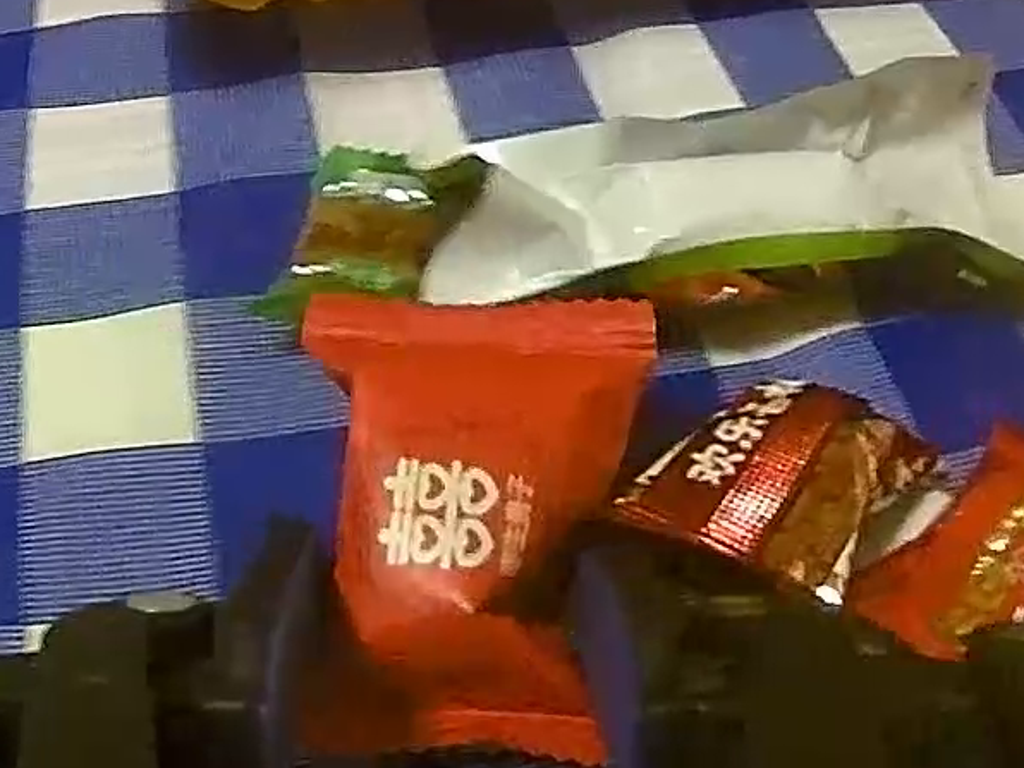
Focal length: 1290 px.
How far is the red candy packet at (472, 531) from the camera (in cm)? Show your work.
True span ≈ 5.5 cm
Edges: (466, 744), (479, 308)
Span in the image = √((479 − 466)² + (744 − 308)²) = 436 px
Depth = focal length × true span / span in the image = 1290 × 5.5 / 436 = 16.3 cm
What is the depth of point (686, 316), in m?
0.21
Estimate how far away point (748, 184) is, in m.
0.20
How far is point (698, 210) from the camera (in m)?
0.20
